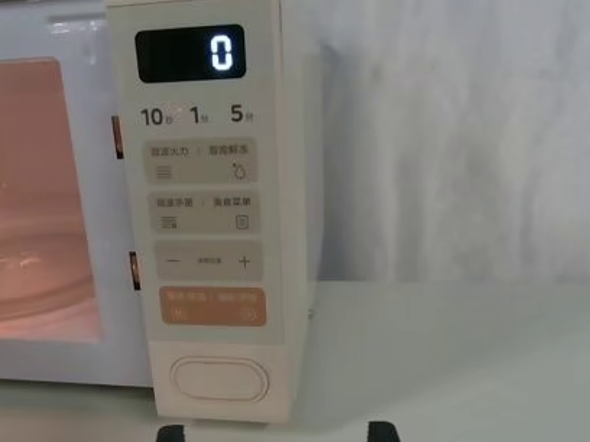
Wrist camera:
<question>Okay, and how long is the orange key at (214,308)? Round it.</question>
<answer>I'd say 6 centimeters.</answer>
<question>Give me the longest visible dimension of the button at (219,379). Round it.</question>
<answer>It comes to about 6 centimeters.</answer>
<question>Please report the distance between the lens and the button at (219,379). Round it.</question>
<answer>Estimated at 32 centimeters.</answer>
